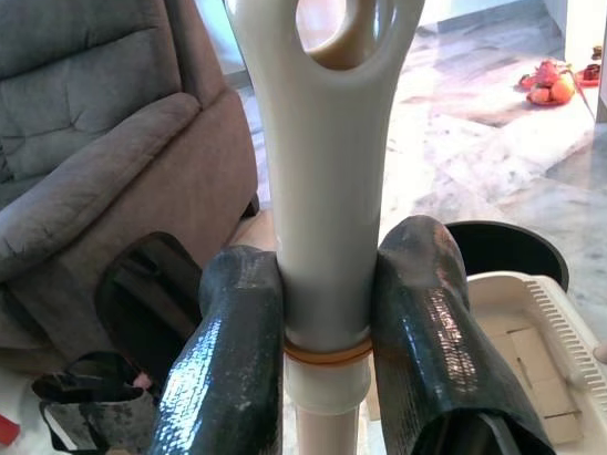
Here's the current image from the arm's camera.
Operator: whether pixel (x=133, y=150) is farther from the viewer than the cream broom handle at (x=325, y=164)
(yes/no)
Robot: yes
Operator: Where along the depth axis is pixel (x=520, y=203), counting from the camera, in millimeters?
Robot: about 1245 millimeters
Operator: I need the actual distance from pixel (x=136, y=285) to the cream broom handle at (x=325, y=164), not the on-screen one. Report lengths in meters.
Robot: about 0.897 meters
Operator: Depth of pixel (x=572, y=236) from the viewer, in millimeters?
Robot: about 1086 millimeters
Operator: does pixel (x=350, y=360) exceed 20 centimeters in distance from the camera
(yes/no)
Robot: no
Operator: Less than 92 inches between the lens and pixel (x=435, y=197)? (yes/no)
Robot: yes
